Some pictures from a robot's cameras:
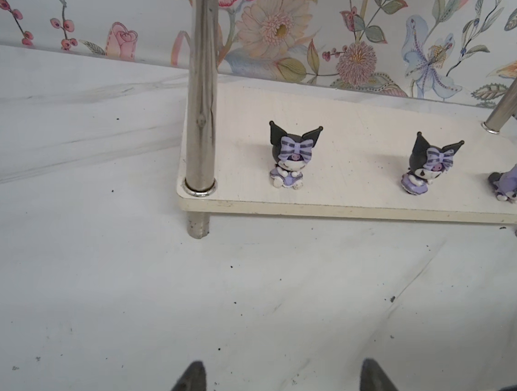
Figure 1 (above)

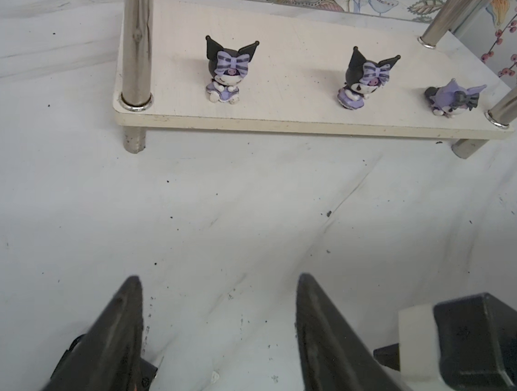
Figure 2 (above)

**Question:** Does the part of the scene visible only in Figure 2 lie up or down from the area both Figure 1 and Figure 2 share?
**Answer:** down

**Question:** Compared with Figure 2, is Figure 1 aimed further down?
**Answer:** no

